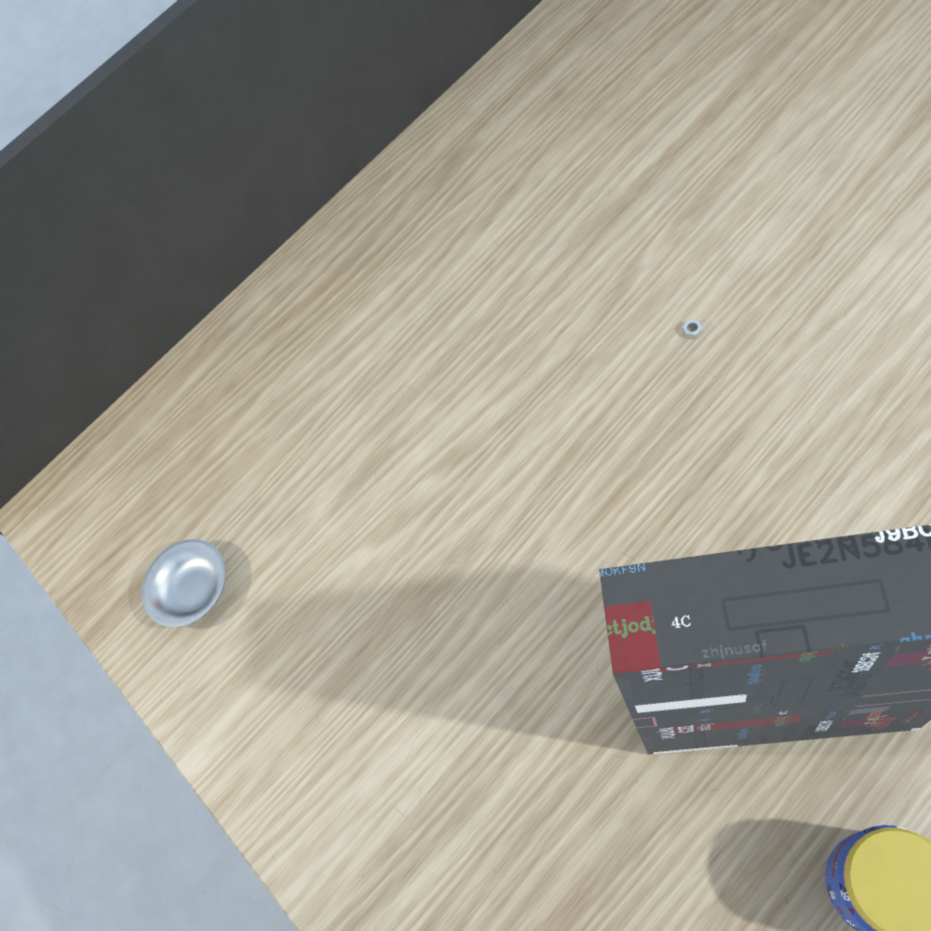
Measure the width of the bowl from the image. (in centimeters)
=> 9
What is the direct line distance between the box at column 775, row 641 and the bowl at column 183, row 583 (centimeters)?
=> 60
For this image, determine the depth of the nut. (in centimeters)
=> 81
Which is the more faraway one, the bowl or the box?
=> bowl
